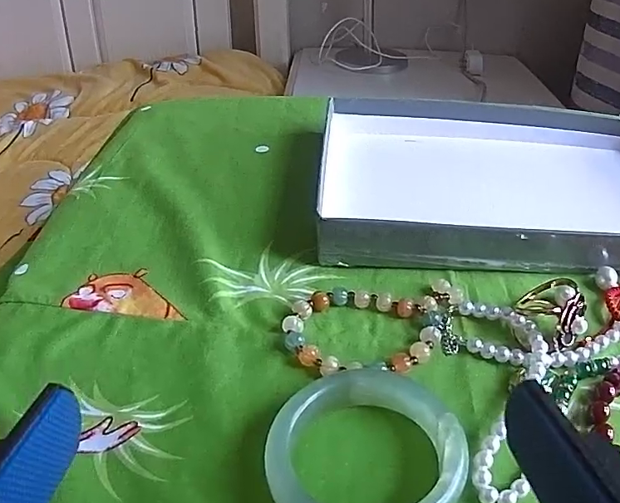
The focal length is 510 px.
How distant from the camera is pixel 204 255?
0.295 meters

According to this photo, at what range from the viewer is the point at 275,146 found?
0.400 m

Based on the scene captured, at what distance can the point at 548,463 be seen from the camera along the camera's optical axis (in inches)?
3.46

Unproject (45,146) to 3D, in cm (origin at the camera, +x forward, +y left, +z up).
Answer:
(80.4, 46.5, 18.5)

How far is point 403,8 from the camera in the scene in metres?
1.032

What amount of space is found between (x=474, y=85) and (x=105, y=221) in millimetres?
788

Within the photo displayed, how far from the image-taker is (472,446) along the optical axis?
0.647 ft

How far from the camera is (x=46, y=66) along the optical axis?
1087 millimetres

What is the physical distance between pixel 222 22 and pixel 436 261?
0.944 metres

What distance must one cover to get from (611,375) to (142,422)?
0.218 meters

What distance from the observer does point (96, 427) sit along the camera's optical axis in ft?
0.677

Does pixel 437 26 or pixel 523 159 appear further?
pixel 437 26

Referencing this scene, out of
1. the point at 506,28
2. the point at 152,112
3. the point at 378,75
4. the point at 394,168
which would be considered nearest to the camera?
the point at 394,168

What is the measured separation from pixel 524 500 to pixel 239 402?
129 mm

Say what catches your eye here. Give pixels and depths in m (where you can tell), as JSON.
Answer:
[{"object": "empty grey tray", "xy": [528, 257], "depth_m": 0.273}, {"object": "coloured bead bracelet", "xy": [362, 329]}, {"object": "pearl strand", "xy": [510, 354]}, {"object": "pale jade bangle", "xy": [366, 459]}]

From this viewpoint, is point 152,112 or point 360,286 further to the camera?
point 152,112

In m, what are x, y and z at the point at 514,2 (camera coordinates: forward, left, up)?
(1.001, -0.470, 0.564)

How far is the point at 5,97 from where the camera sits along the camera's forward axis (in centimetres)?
97.8
